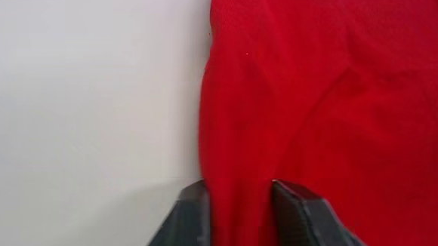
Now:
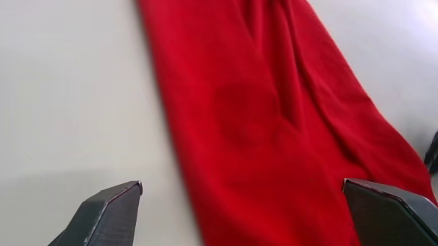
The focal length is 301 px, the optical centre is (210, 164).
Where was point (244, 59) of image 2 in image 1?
out of view
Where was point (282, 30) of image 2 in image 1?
out of view
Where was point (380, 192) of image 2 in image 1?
on the gripper
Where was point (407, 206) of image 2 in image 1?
on the gripper
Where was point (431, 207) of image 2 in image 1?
on the gripper
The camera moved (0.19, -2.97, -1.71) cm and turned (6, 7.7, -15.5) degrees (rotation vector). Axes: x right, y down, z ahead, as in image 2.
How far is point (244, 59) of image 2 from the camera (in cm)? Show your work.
Match in image 1: out of view, so can't triangulate
Estimated depth ≈ 18.5 cm
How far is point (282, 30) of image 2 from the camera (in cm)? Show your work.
Match in image 1: out of view, so can't triangulate
Estimated depth ≈ 22.6 cm
